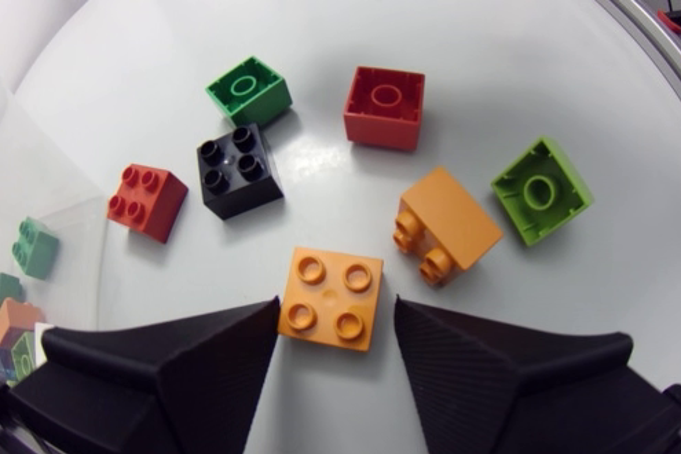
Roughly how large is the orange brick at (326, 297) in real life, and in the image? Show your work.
Actual size ≈ 3.2 cm
Endpoints: (285, 290), (376, 306)
Apparent size = √((376 - 285)² + (306 - 290)²) = 92 px
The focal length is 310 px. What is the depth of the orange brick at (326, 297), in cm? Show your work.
Depth = focal length × actual size / apparent size = 310 × 3.2 / 92 = 10.8 cm
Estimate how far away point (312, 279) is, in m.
0.10
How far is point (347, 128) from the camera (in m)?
0.13
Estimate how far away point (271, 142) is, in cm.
15.0
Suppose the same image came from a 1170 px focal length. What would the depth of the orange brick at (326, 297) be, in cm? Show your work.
Depth = focal length × actual size / apparent size = 1170 × 3.2 / 92 = 40.7 cm
